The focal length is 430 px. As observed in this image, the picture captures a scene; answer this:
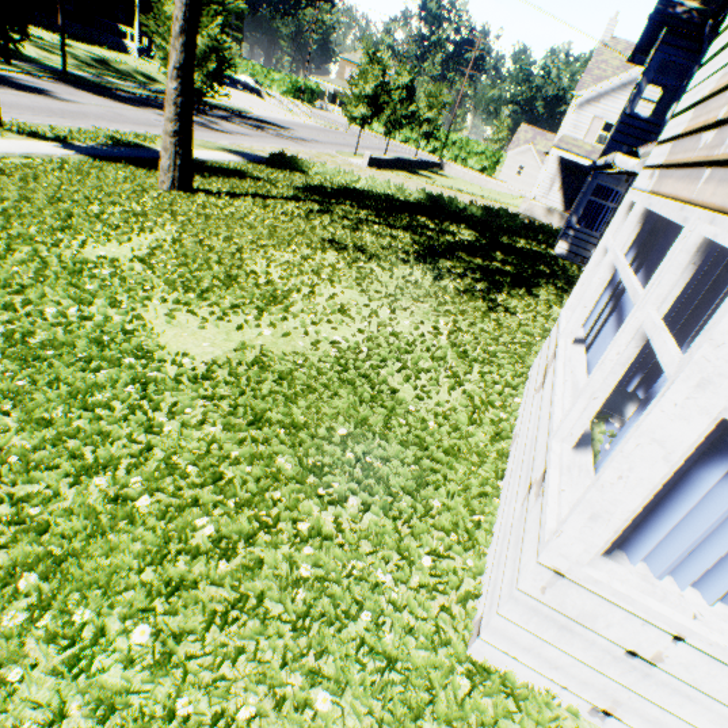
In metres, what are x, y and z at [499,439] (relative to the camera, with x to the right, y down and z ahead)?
(1.41, 0.78, 4.39)

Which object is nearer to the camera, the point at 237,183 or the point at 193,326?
the point at 193,326

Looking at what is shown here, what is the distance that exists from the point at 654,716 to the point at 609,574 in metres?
0.88

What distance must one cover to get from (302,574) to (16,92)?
23629mm

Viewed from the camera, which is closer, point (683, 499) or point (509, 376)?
point (683, 499)

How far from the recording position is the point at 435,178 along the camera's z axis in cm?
3741

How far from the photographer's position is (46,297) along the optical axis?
17.1 ft

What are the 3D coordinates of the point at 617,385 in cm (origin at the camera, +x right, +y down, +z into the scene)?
(321, 27, 528)

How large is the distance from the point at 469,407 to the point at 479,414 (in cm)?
13

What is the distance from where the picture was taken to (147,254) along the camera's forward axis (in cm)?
725

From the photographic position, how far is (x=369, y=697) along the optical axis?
7.13ft

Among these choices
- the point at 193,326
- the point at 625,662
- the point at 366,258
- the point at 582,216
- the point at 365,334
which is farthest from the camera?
the point at 582,216

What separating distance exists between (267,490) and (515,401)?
3.16 m

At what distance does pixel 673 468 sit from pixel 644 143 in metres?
15.1

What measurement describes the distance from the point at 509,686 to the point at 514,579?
669 millimetres

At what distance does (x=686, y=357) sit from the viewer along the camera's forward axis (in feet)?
4.87

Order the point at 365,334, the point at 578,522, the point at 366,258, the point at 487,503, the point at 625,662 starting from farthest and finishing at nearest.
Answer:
1. the point at 366,258
2. the point at 365,334
3. the point at 487,503
4. the point at 625,662
5. the point at 578,522

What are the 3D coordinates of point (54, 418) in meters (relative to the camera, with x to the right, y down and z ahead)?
(-2.41, 0.42, 3.56)

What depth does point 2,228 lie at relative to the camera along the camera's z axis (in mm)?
7041

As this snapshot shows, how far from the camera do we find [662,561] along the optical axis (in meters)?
2.02

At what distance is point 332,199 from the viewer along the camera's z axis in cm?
1442

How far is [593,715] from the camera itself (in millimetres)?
2272

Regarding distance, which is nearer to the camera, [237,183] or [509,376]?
[509,376]
